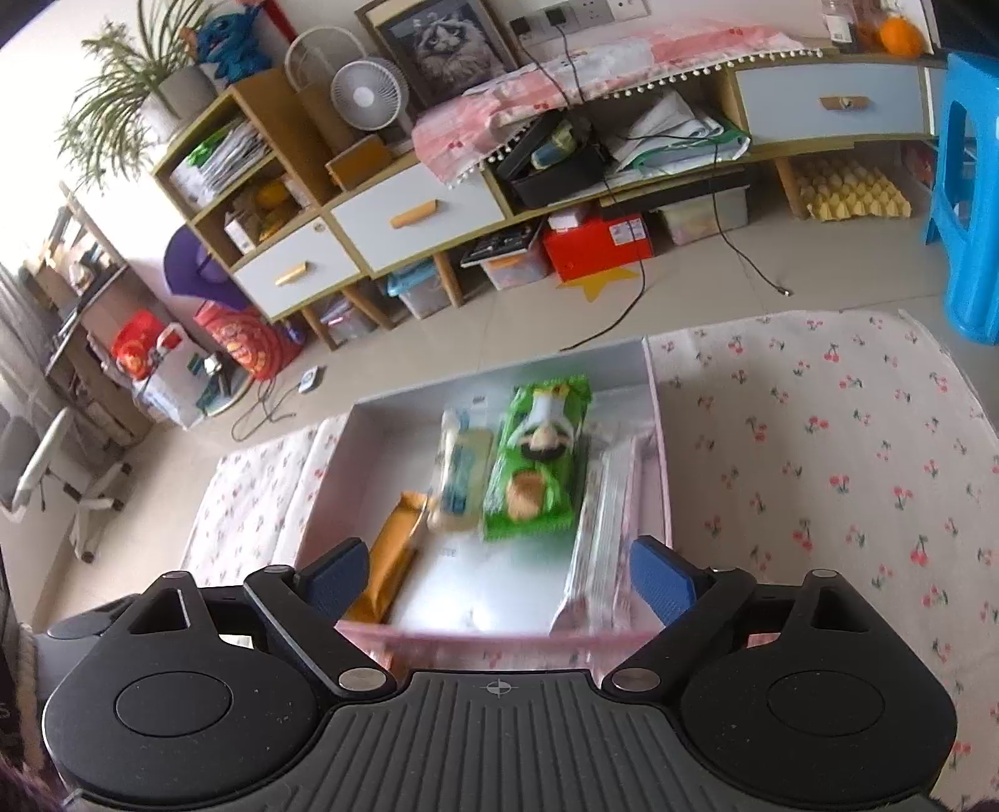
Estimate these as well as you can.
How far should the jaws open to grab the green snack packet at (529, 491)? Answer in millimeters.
49
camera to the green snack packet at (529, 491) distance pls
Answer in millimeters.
269
